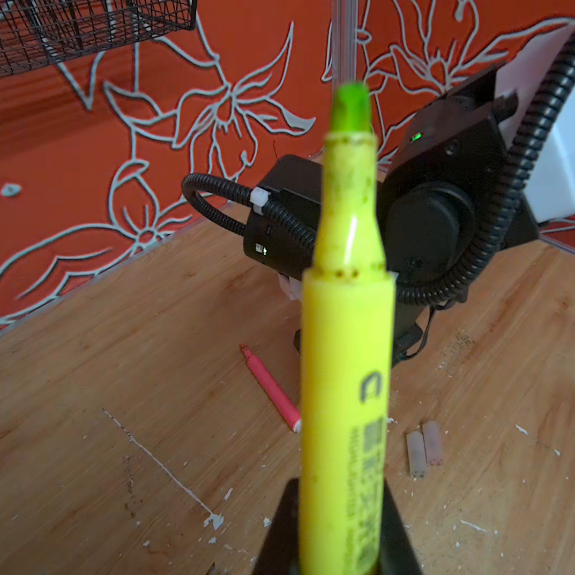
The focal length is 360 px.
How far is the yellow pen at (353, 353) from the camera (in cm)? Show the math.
Real size ≈ 1.4 cm
Opposite edges: (301, 352), (391, 355)
Apparent size = sqrt((391 - 301)^2 + (355 - 352)^2) = 90 px
Distance from the camera = focal length * real size / apparent size = 360 * 1.4 / 90 = 5.6 cm
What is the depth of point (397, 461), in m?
0.342
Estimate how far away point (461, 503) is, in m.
0.317
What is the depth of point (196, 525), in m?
0.311
